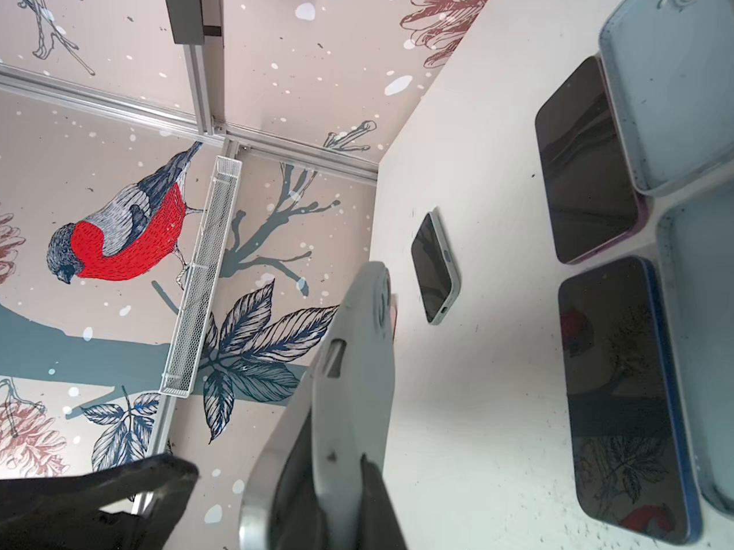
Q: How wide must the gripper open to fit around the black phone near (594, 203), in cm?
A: 6.6 cm
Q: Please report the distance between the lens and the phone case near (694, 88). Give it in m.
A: 0.232 m
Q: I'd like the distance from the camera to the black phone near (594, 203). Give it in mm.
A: 283 mm
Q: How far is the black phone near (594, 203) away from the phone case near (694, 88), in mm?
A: 81 mm
